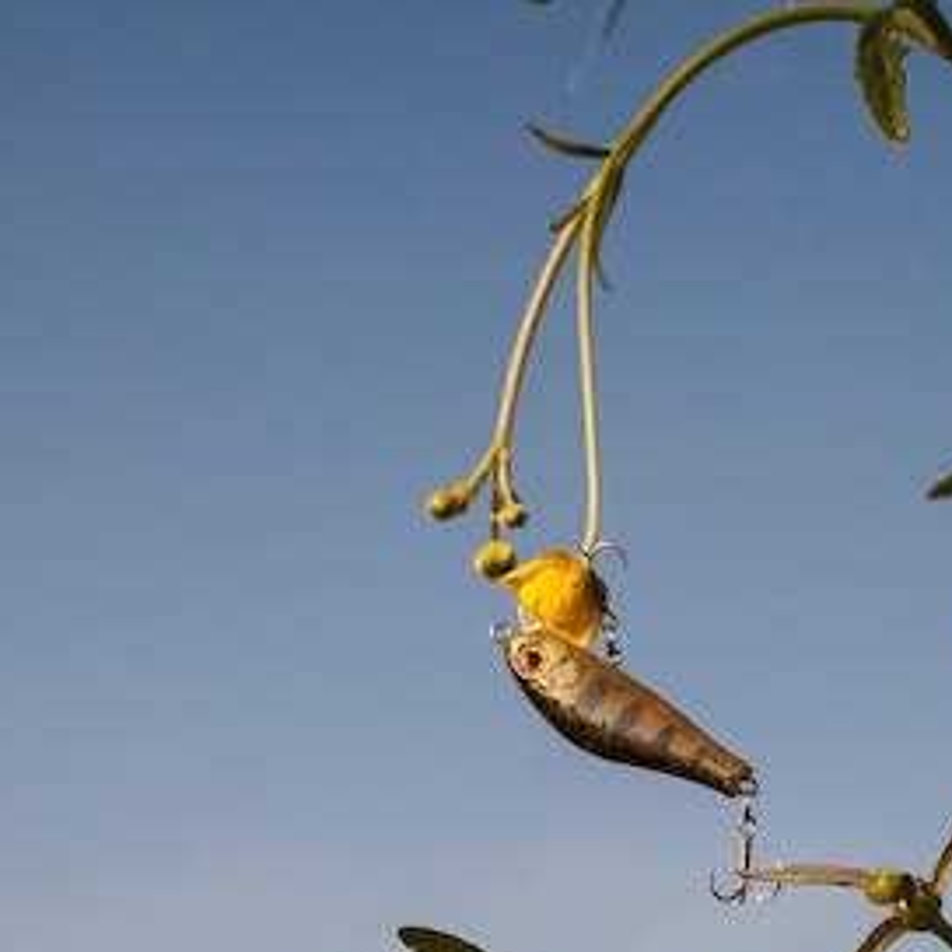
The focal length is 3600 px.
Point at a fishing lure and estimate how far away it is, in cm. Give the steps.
Location: (617, 712)
Edge pixels: (498, 635), (750, 792)
Size in pixels = sqrt((750 - 498)^2 + (792 - 635)^2) = 297 px
Real size: about 4.4 cm
Distance from the camera = focal length * real size / size in pixels = 3600 * 4.4 / 297 = 53.3 cm
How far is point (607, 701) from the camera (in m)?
0.531
